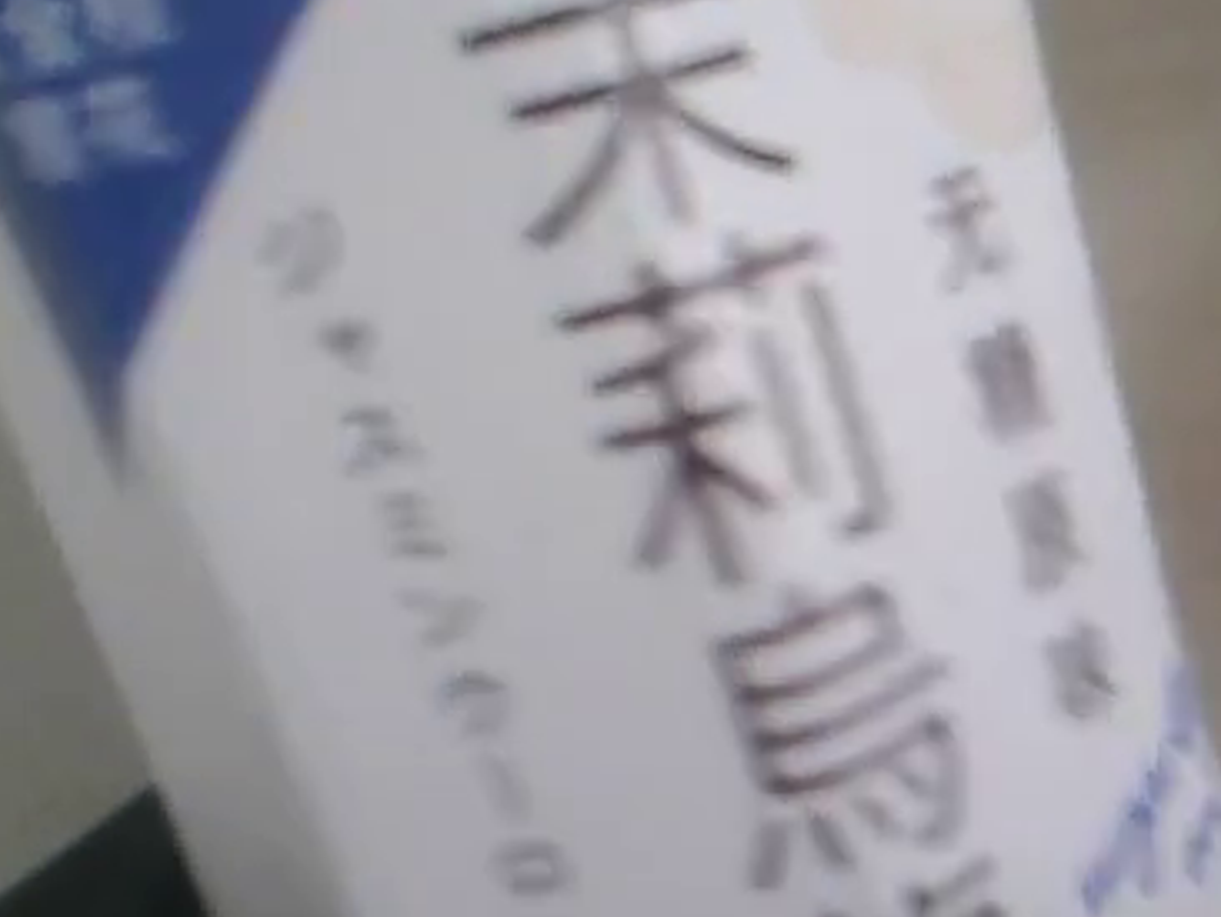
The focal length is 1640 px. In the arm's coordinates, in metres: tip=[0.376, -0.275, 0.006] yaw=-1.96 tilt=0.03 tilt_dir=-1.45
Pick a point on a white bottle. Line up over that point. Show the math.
White bottle: pixel (488, 181)
Going straight down, the gripper lands at: (790, 692)
Offset right in the image ≈ -0.014 m
Offset up in the image ≈ 0.057 m
Image right, in the arm's axes = (cos(yaw), sin(yaw)) = (cos(-1.96), sin(-1.96)) = (-0.379, -0.925)
Image up, in the arm's axes = (-sin(yaw), cos(yaw)) = (0.925, -0.379)
Move = offset right × image right + offset up × image up = -0.014 × (-0.379, -0.925) + 0.057 × (0.925, -0.379) = (0.058, -0.009) m
Goal = tip + move = (0.376, -0.275) + (0.058, -0.009) = (0.434, -0.284) m
Distance to move = √(0.058² + (-0.009)²) = 0.059 m
Lined up already (within 0.02 m)? 0.059 ≥ 0.02, so no
